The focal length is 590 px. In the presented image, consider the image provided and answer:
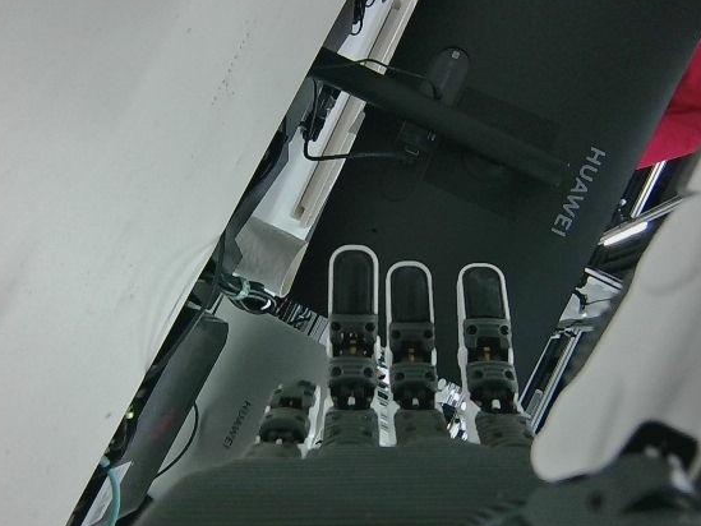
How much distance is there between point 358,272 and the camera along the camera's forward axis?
21.6cm

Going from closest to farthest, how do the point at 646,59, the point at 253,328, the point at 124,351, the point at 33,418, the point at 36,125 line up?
the point at 36,125 < the point at 33,418 < the point at 124,351 < the point at 646,59 < the point at 253,328

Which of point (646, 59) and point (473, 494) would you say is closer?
point (473, 494)

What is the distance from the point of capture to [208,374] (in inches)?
32.56

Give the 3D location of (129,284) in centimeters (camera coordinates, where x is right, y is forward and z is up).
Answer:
(-14.8, 39.8, -1.4)

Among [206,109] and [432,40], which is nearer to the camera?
[206,109]

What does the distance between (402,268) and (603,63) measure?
0.562 meters

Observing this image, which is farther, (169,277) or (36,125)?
(169,277)

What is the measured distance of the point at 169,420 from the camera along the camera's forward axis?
702mm

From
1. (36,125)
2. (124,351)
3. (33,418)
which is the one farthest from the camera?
(124,351)

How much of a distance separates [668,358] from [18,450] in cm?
39.4

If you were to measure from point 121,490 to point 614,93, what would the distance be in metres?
0.706

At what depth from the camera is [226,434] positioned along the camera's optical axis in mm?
823

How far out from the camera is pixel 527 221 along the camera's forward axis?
2.234ft

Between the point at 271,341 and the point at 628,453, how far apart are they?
2.496ft

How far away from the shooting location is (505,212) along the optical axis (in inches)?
26.97

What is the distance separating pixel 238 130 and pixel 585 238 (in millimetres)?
423

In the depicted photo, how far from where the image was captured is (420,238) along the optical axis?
27.76 inches

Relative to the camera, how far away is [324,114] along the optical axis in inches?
33.26

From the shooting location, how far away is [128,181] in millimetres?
340

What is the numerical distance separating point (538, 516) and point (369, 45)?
0.909 metres

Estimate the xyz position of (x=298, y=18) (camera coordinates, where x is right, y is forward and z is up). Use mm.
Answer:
(-40, 456, 186)

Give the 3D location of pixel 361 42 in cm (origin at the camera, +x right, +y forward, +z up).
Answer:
(1.7, 86.6, 31.9)
